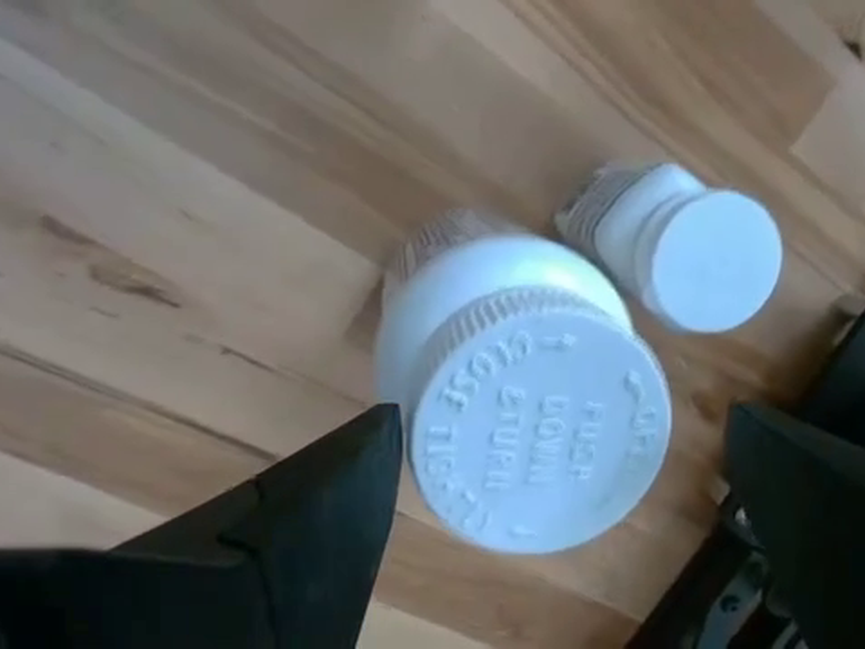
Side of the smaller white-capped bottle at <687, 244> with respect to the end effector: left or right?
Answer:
right
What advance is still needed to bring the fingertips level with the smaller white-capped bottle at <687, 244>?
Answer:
6.0 cm
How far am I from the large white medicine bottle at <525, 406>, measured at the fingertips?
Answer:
1.2 cm
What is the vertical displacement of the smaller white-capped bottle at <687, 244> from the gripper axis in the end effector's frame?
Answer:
2.1 cm up
